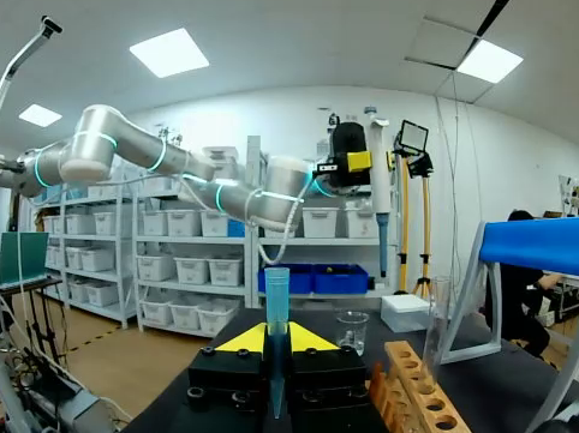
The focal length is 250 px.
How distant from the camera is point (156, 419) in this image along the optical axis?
0.217 metres

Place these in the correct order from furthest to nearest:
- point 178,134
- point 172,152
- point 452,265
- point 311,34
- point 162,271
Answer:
point 178,134 → point 452,265 → point 162,271 → point 311,34 → point 172,152

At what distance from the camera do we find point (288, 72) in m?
2.331

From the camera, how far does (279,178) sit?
1.835ft

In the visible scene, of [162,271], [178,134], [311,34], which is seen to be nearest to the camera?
[311,34]

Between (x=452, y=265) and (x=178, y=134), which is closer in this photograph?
(x=452, y=265)

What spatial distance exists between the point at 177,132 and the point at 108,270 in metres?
1.807

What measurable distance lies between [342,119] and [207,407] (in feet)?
8.985

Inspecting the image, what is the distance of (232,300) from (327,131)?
1.915m

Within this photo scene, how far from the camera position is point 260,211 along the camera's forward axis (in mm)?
577

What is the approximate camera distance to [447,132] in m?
2.382

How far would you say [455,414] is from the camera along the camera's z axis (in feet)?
0.442

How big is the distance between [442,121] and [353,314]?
2843 millimetres

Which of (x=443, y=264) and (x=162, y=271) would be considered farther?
(x=443, y=264)

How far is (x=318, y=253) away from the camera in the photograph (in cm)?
243.0

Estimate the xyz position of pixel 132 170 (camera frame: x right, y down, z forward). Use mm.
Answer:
(-1598, -498, 2222)

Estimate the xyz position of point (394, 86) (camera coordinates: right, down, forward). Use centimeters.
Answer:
(118.8, -147.6, 242.0)

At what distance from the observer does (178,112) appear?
2709mm

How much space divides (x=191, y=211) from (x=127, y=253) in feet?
3.295

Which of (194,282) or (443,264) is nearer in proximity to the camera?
(194,282)

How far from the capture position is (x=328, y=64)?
2.161 meters

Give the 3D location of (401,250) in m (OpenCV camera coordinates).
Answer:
(0.863, 0.246, 1.800)

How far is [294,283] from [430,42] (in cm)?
239.4
